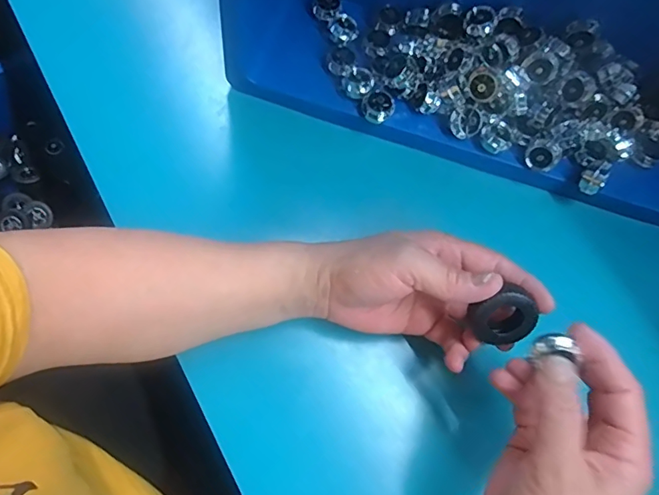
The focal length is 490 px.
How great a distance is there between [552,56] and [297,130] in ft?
0.694

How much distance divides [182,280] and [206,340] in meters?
0.051

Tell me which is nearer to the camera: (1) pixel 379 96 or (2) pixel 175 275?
(2) pixel 175 275

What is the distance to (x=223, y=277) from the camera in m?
0.301

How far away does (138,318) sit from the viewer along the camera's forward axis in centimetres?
29.2

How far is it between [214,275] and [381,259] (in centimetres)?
10.3

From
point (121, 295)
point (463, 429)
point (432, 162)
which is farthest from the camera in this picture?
point (432, 162)

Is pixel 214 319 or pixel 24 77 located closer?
pixel 214 319

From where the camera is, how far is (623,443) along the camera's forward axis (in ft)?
0.842

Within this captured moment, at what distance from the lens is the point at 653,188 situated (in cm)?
41.0

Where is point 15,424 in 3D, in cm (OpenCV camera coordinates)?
(-16.3, 9.2, 23.8)

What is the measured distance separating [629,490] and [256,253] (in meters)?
0.235

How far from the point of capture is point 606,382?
0.269 m

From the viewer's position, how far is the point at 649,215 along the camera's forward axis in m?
0.413

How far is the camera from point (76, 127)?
21.97 inches

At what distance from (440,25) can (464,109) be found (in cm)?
7.4

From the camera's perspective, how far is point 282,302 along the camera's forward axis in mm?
311

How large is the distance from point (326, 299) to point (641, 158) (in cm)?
28.6

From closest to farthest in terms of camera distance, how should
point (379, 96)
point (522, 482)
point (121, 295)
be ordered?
point (522, 482), point (121, 295), point (379, 96)

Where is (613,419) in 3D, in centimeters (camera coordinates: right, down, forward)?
(14.8, 9.0, 26.3)

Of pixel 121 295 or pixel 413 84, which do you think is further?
pixel 413 84

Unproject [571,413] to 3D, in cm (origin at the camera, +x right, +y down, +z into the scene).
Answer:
(12.1, 8.4, 25.1)

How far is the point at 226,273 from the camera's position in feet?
0.989
